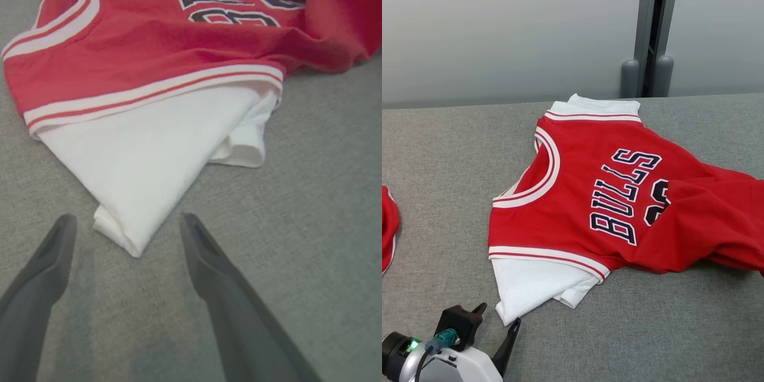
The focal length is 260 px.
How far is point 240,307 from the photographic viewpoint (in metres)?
0.067

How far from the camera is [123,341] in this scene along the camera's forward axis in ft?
0.338

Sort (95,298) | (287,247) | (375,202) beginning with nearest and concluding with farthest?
(95,298) < (287,247) < (375,202)

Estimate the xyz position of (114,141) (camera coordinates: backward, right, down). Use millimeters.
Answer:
(-137, -41, -27)

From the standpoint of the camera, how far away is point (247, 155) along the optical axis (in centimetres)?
15.1

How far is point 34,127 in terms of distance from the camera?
0.430 ft

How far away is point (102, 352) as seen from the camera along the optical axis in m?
0.099

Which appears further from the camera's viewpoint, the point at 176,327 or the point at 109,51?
the point at 109,51

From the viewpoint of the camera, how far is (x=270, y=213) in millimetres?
146

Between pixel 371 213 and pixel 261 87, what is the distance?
0.298ft

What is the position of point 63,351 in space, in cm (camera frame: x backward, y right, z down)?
(-9.5, -5.1, 6.6)

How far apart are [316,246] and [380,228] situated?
0.040 metres

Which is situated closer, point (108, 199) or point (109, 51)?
point (108, 199)

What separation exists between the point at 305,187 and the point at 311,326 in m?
0.070

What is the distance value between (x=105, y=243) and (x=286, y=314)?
0.088 m

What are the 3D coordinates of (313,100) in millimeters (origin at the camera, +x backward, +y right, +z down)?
(-189, 77, -58)

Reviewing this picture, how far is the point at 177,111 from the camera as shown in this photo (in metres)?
0.151

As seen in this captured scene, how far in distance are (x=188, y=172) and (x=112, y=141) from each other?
0.146 ft

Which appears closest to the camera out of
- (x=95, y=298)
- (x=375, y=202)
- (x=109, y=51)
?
(x=95, y=298)

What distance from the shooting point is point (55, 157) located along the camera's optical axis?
13.5 cm

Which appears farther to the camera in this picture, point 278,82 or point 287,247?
point 278,82

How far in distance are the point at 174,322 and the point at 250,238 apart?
5.5 centimetres

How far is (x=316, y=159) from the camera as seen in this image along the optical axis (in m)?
0.167
